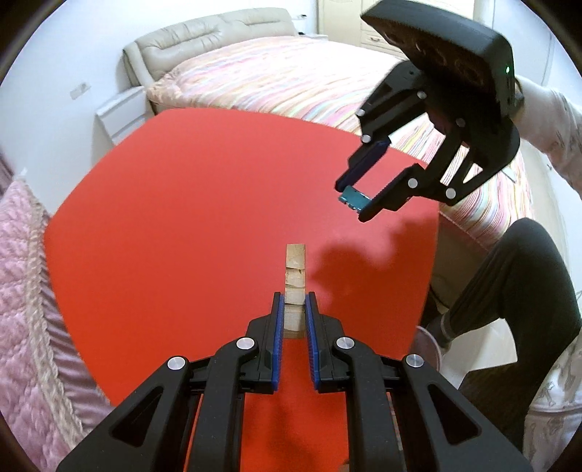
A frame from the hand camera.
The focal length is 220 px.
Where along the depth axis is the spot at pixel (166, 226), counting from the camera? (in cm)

Approximately 26.0cm.

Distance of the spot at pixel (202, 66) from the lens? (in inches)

Estimated at 36.0in.

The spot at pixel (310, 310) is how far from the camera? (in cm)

I'd say 10.6cm.

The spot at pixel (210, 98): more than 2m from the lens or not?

No

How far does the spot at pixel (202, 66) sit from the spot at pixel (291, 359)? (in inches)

It's about 58.0in.

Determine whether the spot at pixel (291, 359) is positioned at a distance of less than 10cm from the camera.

No

